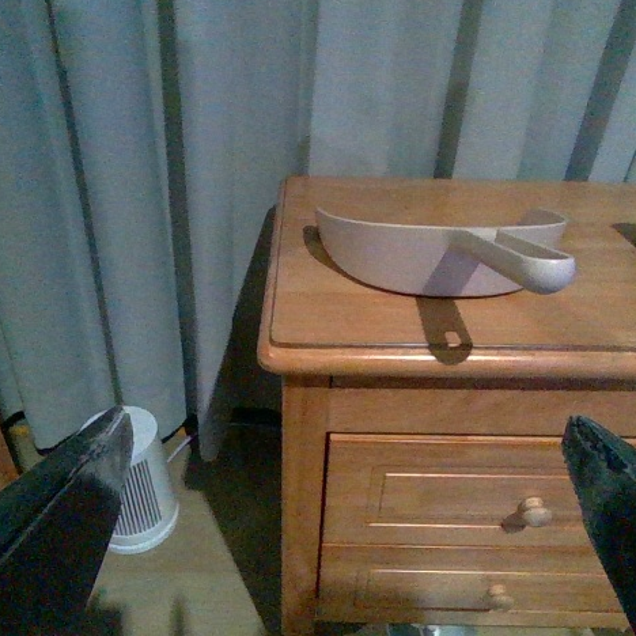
[request] Left or right of the gripper: the pale handle at (536, 514)?
[reply] For the pale handle at (536, 514), it's right.
[request] camera view, up or down, to get the fingers pointed at the pale handle at (536, 514)
[reply] It's down.
[request] how far away is the pale handle at (536, 514) from the camera in this shot
[reply] About 473 mm.
